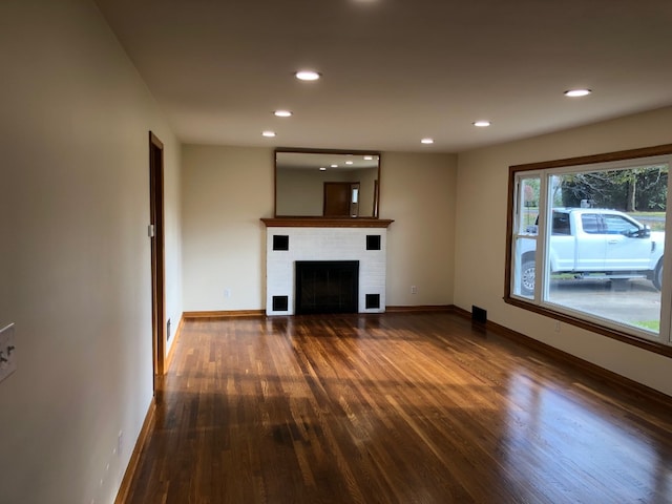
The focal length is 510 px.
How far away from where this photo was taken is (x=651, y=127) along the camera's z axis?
4.04 metres

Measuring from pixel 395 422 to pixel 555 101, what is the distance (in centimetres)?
255

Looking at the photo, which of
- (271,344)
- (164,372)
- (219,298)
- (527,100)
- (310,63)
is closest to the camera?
(310,63)

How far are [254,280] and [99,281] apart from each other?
4820 millimetres

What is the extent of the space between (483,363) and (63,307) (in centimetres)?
406

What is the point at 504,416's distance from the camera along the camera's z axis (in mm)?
3615

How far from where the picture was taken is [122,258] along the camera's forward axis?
8.48 ft

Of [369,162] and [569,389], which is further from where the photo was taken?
[369,162]

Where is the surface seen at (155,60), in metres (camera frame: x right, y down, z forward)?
(-1.00, -1.06, 2.83)

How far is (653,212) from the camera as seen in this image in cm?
415

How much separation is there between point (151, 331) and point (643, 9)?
3.41 m

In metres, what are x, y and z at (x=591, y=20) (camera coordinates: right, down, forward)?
(1.07, -0.97, 2.14)

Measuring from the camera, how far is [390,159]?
282 inches

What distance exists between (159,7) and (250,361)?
135 inches

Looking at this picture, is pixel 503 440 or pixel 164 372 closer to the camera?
pixel 503 440

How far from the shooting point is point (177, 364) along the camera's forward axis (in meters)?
4.70

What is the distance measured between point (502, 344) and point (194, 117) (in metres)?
3.92

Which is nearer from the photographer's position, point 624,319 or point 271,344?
point 624,319

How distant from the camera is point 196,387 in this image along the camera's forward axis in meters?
4.11

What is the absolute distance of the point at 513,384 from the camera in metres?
4.27

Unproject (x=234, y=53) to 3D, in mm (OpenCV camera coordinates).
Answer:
(-527, -1035, 2660)

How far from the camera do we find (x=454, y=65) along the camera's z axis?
111 inches

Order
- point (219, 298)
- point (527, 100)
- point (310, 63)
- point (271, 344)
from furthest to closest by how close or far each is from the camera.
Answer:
1. point (219, 298)
2. point (271, 344)
3. point (527, 100)
4. point (310, 63)
